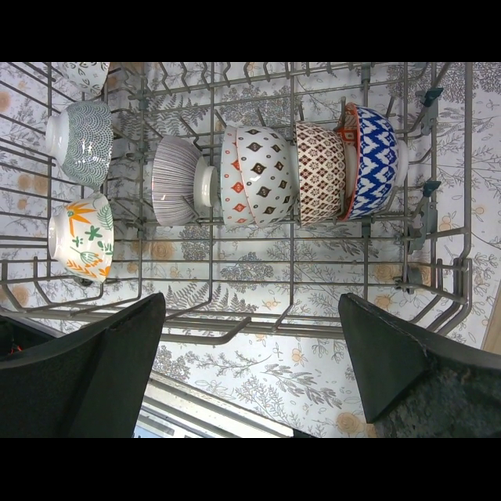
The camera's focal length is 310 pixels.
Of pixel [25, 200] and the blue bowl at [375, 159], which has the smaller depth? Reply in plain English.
Looks like the blue bowl at [375, 159].
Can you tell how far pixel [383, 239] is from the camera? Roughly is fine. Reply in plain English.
It's roughly 380 millimeters from the lens.
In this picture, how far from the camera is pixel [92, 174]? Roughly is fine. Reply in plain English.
It's roughly 386 millimeters from the lens.
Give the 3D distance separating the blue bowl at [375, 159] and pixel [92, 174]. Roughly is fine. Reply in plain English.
They're about 333 millimeters apart.
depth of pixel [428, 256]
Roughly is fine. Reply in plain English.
Approximately 377 millimeters.
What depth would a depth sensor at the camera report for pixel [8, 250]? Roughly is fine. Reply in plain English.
Maybe 545 millimeters.
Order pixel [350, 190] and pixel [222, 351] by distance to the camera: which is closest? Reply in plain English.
Pixel [350, 190] sits closer.
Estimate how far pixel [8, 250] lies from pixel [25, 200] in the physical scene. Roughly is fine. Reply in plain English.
It's about 95 millimeters.
